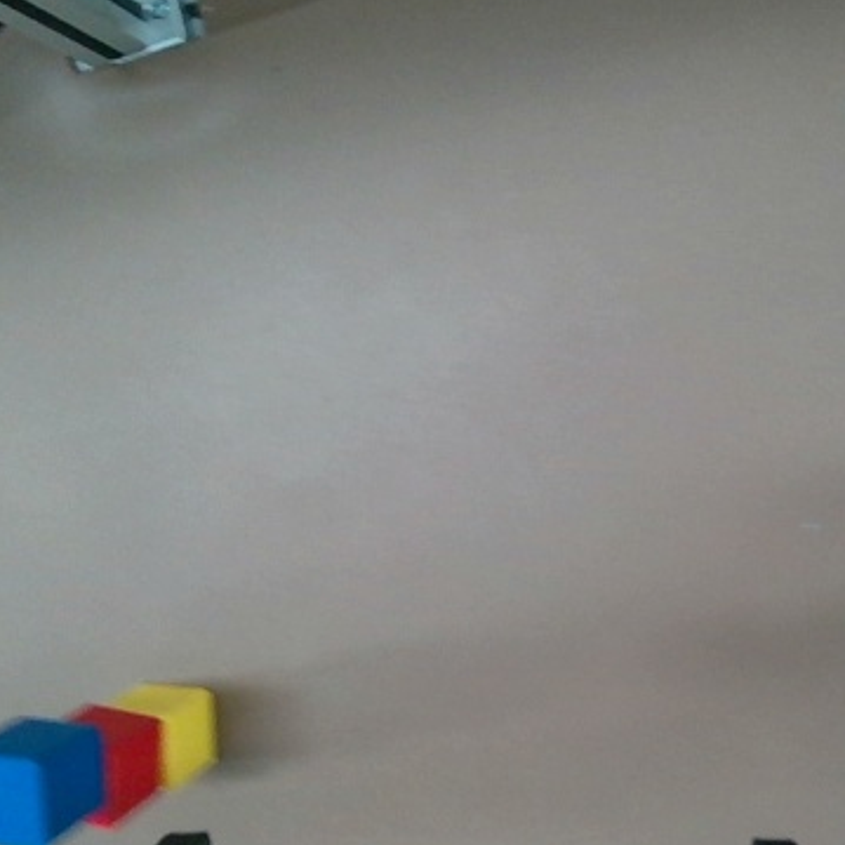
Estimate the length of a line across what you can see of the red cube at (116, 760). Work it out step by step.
Real size ≈ 6.5 cm
Edge pixels: (116, 709), (116, 824)
Size in pixels = 824 - 709 = 115 px
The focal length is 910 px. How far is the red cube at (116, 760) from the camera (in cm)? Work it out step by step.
Distance from the camera = focal length · real size / size in pixels = 910 · 6.5 / 115 = 51.4 cm
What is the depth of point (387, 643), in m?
0.57
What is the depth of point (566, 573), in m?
0.54
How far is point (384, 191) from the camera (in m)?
0.52
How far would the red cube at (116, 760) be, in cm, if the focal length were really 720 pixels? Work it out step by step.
Distance from the camera = focal length · real size / size in pixels = 720 · 6.5 / 115 = 40.7 cm
